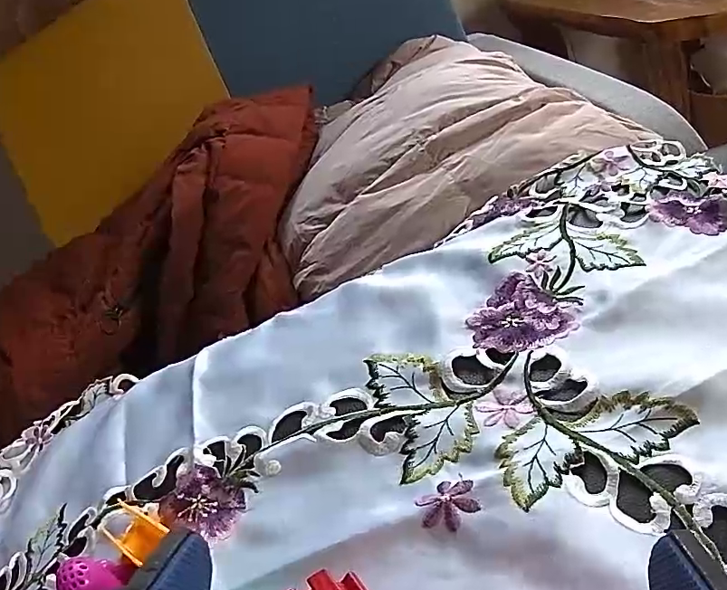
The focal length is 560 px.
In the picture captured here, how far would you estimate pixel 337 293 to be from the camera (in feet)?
1.305

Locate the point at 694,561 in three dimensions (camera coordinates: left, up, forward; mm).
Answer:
(-63, -50, 84)

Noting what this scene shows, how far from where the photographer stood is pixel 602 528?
196mm

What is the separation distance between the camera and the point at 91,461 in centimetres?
35.6

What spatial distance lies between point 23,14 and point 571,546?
1205 millimetres

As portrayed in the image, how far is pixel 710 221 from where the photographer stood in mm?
313

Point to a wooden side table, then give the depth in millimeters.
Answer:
(677, 4), 679 millimeters

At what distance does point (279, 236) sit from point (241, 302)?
8.3cm

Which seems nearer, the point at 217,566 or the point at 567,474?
the point at 567,474

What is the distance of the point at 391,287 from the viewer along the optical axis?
1.225ft

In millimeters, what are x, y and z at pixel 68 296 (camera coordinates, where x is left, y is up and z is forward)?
(410, 11, 697)

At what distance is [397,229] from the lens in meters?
0.482

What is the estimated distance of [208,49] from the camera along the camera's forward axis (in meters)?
0.777

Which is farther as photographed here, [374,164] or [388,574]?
[374,164]

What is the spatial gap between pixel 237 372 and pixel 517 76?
0.425m

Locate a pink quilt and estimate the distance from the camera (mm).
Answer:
(452, 138), 503 mm

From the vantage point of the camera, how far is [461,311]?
33.1 cm

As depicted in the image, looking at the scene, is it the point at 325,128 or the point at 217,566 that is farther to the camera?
the point at 325,128

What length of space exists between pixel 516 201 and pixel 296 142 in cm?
31.4
